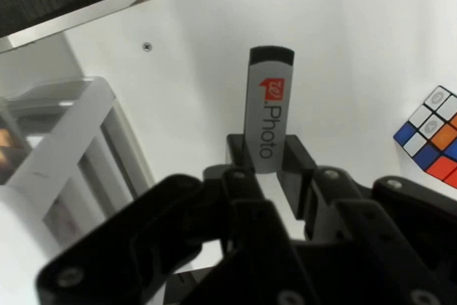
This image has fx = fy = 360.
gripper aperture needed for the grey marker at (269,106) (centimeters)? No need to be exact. Around 2 centimeters, I'd say.
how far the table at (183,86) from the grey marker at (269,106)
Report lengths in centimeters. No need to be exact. Somewhere around 18 centimeters.
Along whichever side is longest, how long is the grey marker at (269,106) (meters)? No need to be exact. It measures roughly 0.06 meters.
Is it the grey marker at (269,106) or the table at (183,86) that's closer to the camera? The grey marker is closer.
